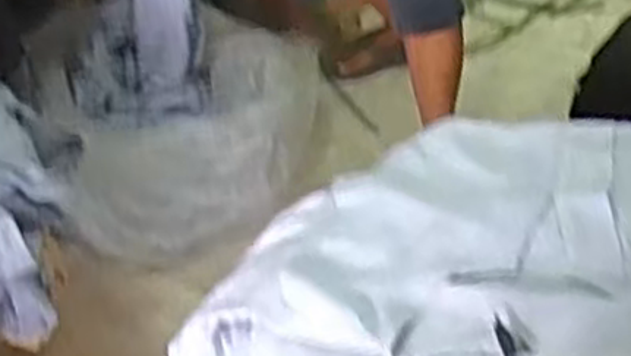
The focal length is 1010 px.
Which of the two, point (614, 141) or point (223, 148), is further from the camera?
point (223, 148)

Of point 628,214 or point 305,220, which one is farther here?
point 305,220

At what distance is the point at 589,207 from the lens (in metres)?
0.75

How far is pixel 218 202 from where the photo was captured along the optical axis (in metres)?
1.65

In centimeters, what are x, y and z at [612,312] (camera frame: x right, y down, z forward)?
(20.0, 9.0, 67.7)

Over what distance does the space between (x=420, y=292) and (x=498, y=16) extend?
1.59m

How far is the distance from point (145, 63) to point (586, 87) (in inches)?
30.27

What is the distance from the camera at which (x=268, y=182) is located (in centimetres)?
169.5

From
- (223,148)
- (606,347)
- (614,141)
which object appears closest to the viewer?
(606,347)

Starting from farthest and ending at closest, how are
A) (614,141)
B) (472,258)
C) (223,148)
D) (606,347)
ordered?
(223,148)
(614,141)
(472,258)
(606,347)

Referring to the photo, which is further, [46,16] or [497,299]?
[46,16]

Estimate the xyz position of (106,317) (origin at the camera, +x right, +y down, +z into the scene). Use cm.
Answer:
(-32.7, 21.7, 159.6)

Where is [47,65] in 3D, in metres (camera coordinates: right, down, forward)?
(-0.422, -0.178, 1.592)

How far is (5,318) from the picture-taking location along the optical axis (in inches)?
45.72

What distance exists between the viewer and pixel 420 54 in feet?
5.26

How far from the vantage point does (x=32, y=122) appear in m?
1.19

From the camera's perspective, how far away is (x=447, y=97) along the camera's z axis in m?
1.62

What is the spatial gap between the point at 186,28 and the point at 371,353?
97.2 cm

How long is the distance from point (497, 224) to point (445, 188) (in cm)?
6.3

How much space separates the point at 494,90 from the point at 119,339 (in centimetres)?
89.7

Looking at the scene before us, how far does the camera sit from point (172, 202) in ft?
5.19

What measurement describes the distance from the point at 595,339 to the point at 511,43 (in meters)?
1.44

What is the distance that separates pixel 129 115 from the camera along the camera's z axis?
165.4cm
